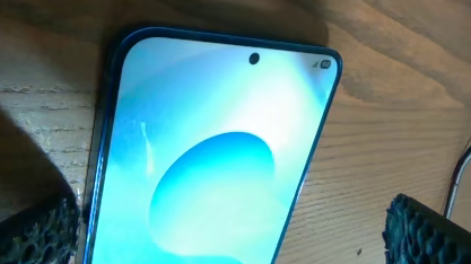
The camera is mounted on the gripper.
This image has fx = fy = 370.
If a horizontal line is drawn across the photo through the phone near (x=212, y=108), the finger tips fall below it.
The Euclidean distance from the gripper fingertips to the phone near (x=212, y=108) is 3 centimeters.
